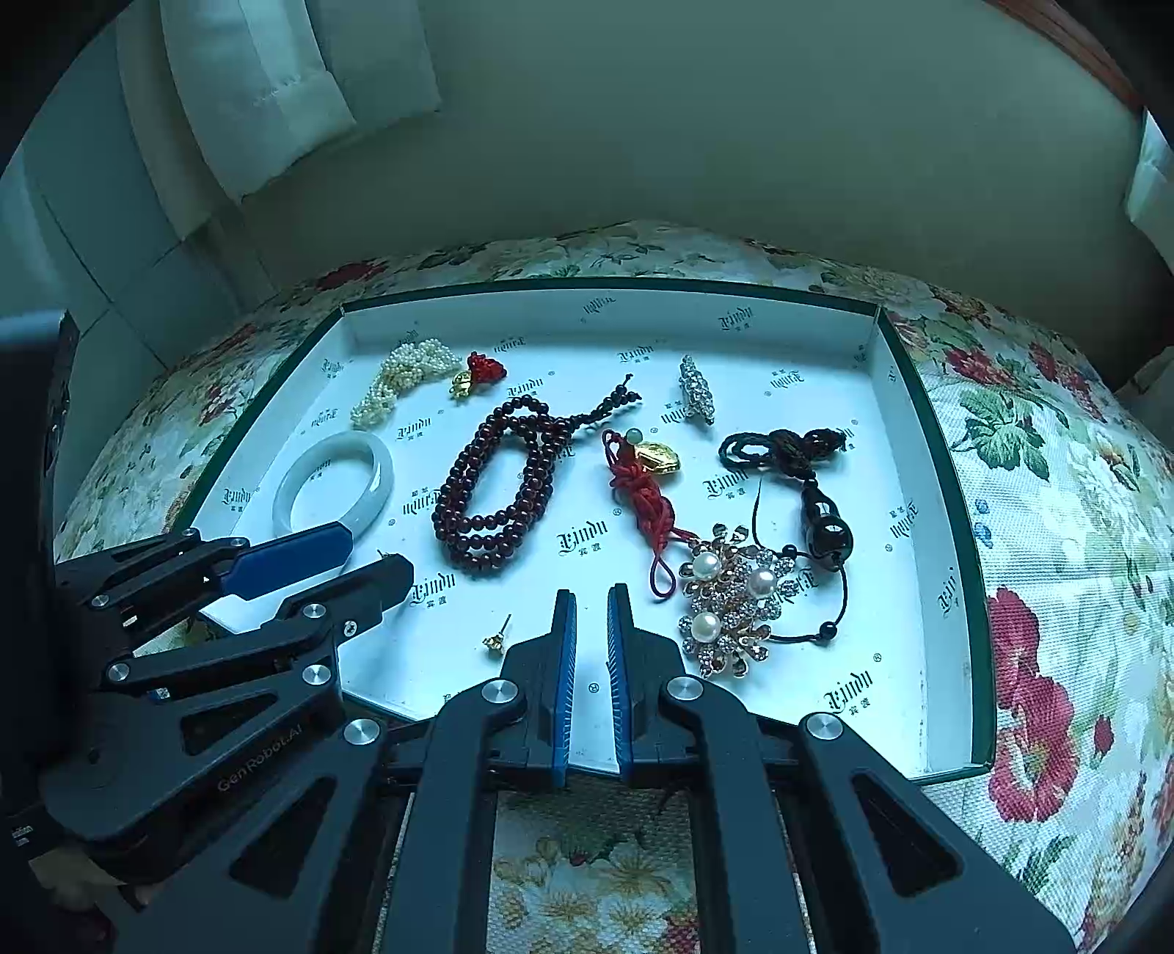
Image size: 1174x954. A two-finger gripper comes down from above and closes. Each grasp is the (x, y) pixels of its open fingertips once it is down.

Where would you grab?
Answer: [[458, 368], [510, 384]]

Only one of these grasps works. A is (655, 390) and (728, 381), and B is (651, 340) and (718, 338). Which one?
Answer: A

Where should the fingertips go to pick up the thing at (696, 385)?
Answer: [[661, 398], [730, 392]]

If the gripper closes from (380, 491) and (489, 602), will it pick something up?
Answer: No

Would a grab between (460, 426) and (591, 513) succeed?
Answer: Yes

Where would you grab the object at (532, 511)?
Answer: [[467, 429], [587, 484]]

